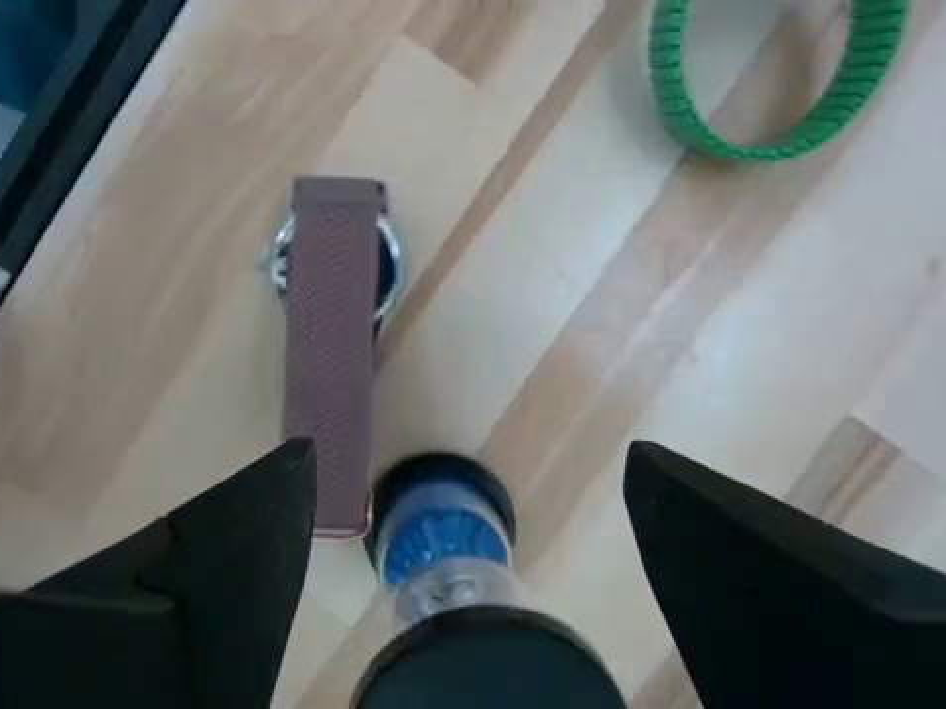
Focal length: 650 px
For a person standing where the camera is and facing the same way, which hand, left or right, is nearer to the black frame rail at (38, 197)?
left
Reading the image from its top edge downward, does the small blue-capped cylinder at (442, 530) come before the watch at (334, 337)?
no
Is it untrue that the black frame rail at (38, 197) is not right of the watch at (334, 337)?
no
